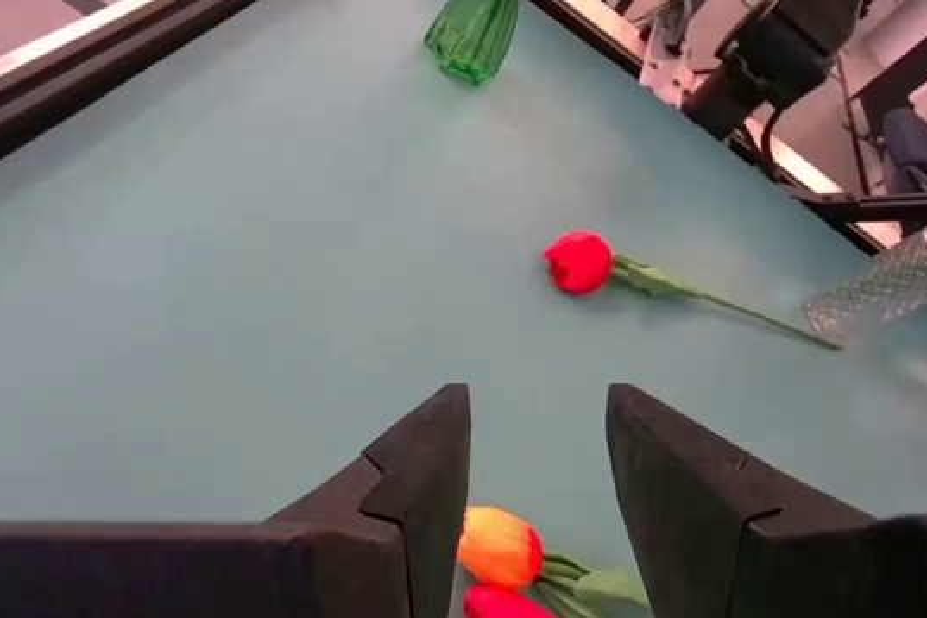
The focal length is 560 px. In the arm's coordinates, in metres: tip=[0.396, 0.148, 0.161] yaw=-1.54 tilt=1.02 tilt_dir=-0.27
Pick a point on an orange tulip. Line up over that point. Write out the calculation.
Orange tulip: at (499, 542)
Spot straight below the gripper: (347, 568)
Offset right in the picture ≈ 0.056 m
Offset up in the picture ≈ 0.009 m
Picture right, in the arm's axes = (cos(yaw), sin(yaw)) = (cos(-1.54), sin(-1.54)) = (0.031, -1.000)
Picture up, in the arm's axes = (-sin(yaw), cos(yaw)) = (1.000, 0.031)
Move = offset right · picture right + offset up · picture up = 0.056 · (0.031, -1.000) + 0.009 · (1.000, 0.031) = (0.011, -0.056) m
New position = tip + move = (0.396, 0.148) + (0.011, -0.056) = (0.407, 0.092) m
Distance to move = √(0.011² + (-0.056)²) = 0.057 m
Lined up before the move (within 0.02 m)? 0.057 ≥ 0.02, so no
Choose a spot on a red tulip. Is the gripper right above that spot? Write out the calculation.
Red tulip: at (580, 256)
Spot straight below the gripper: (347, 568)
Offset right in the picture ≈ 0.122 m
Offset up in the picture ≈ 0.199 m
Picture right, in the arm's axes = (cos(yaw), sin(yaw)) = (cos(-1.54), sin(-1.54)) = (0.031, -1.000)
Picture up, in the arm's axes = (-sin(yaw), cos(yaw)) = (1.000, 0.031)
Move = offset right · picture right + offset up · picture up = 0.122 · (0.031, -1.000) + 0.199 · (1.000, 0.031) = (0.203, -0.116) m
New position = tip + move = (0.396, 0.148) + (0.203, -0.116) = (0.599, 0.032) m
Distance to move = √(0.203² + (-0.116)²) = 0.234 m
Lined up (within 0.02 m)? 0.234 ≥ 0.02, so no
